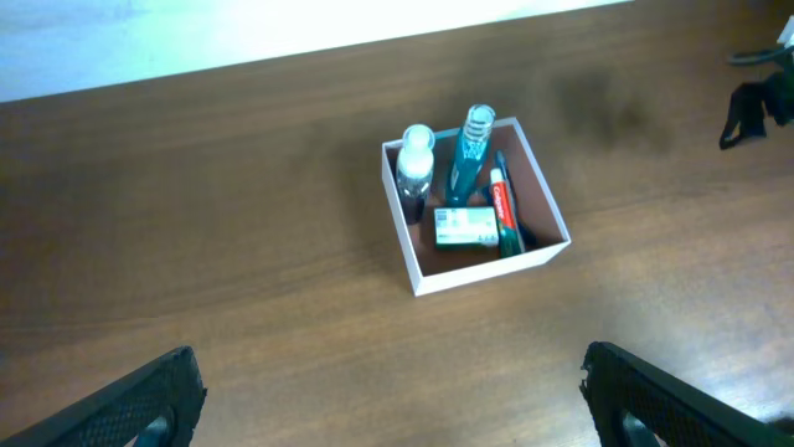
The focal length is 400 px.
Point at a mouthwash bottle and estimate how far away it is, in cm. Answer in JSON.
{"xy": [473, 144], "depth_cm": 47.7}
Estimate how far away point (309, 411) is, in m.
0.49
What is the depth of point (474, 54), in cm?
72.1
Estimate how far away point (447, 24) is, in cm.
73.9
